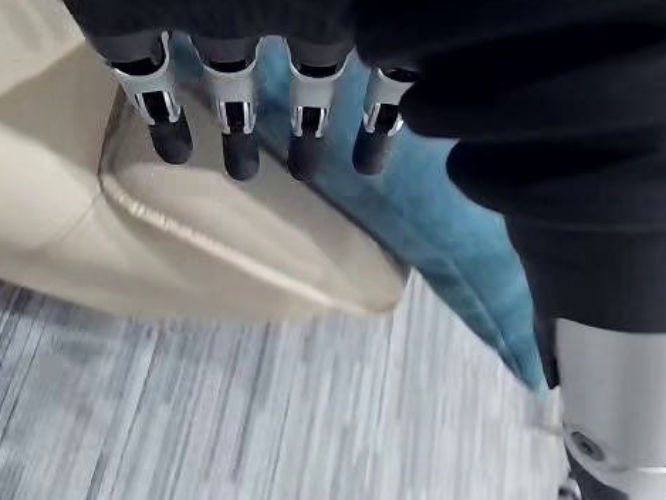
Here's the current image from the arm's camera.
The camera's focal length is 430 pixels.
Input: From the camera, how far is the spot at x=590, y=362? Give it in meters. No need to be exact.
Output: about 0.09 meters
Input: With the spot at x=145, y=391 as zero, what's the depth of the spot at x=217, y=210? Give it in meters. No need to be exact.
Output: about -0.36 meters
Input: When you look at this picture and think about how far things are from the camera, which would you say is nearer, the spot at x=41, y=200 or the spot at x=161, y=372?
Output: the spot at x=41, y=200
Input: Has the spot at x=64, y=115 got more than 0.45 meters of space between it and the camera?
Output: no
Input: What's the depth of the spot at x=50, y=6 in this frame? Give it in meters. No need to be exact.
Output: about 0.22 meters
